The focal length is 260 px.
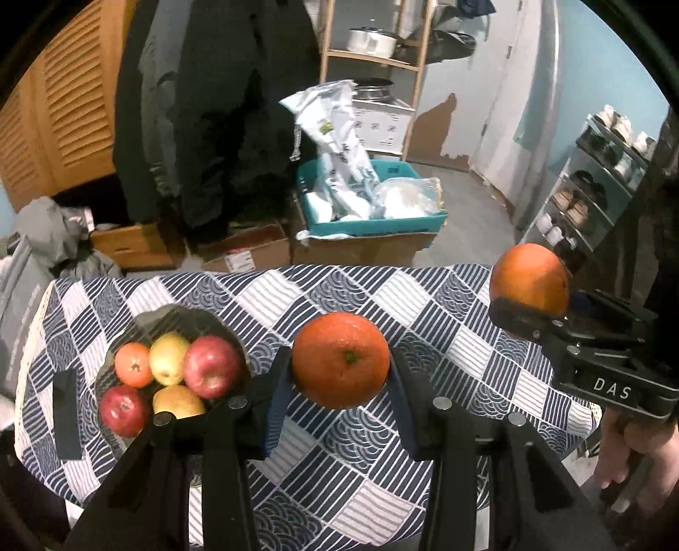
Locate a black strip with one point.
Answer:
[67, 413]

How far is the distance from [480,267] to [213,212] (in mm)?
593

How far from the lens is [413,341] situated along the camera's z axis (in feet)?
1.22

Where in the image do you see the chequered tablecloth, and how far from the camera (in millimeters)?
(382, 466), 250 millimeters

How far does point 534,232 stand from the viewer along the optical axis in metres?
1.03

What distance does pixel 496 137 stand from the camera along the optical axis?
135.6cm

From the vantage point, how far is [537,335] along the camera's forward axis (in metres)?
0.11

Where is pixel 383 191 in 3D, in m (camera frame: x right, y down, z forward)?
(0.111, -0.228, 0.594)

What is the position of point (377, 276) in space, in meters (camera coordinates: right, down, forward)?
(0.063, -0.015, 0.411)

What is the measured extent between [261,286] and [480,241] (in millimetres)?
1178

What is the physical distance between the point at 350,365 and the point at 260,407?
37 millimetres

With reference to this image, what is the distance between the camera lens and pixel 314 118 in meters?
0.44

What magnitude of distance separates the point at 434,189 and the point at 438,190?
0.01 metres

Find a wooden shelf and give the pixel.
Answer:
[373, 58]

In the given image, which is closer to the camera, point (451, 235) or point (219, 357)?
point (219, 357)

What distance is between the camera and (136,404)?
0.22 meters

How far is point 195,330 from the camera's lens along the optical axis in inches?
12.70

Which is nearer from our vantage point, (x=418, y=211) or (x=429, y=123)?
(x=418, y=211)

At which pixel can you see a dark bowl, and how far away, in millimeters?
[178,318], 310 millimeters

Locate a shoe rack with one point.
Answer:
[594, 191]

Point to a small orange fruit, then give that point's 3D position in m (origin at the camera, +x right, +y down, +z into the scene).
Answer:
(133,365), at (-0.260, 0.101, 0.244)

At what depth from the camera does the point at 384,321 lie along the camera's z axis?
38.4 cm

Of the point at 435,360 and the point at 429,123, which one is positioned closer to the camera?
the point at 435,360
